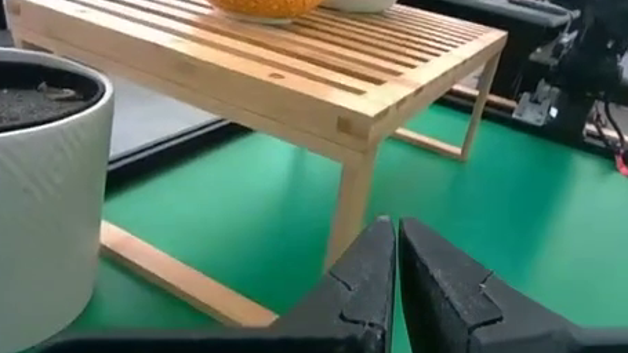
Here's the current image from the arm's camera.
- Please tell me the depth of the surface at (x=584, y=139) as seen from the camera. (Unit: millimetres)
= 658
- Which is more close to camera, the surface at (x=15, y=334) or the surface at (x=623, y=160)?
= surface at (x=15, y=334)
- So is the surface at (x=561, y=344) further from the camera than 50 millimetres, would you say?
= No
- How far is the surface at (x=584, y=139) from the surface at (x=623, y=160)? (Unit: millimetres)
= 62
